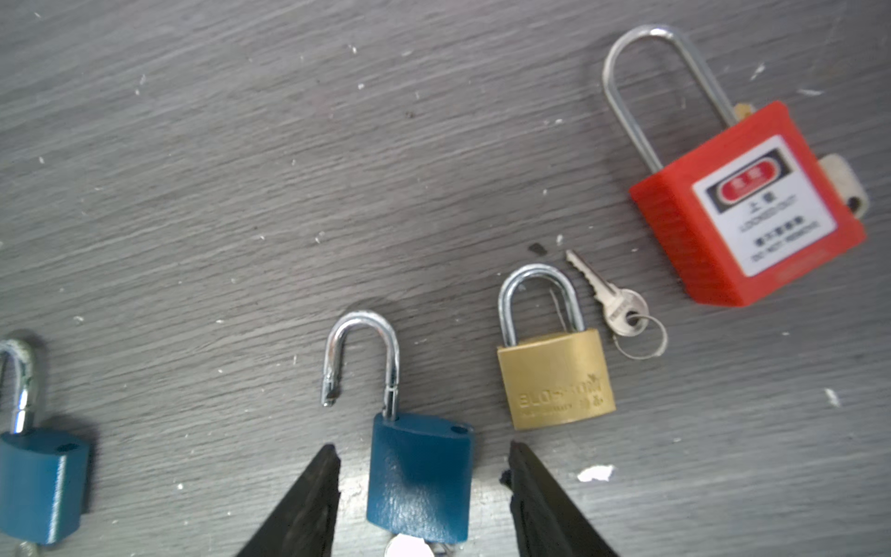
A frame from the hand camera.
If you faced the camera, which of your ears, left or right, would be farther from the small key at (623, 302)?
A) right B) left
A)
After rotating the photo 90 degrees clockwise, is the brass padlock at (558, 389) lower or higher than the red padlock at (750, 219)?
A) lower B) higher
B)
If each half of the frame held a separate inventory, which half's inventory, right or left, would contain the small key at (623, 302)?
A) right B) left
A)
Suppose the red padlock at (750, 219) stays put and the brass padlock at (558, 389) is blown toward it. Would the brass padlock at (558, 389) drift to the right in the photo?
A) yes B) no
A)
If paint floods the photo upward from the bottom, does the brass padlock at (558, 389) stay clear of it longer than the small key at (623, 302)?
A) no B) yes
A)
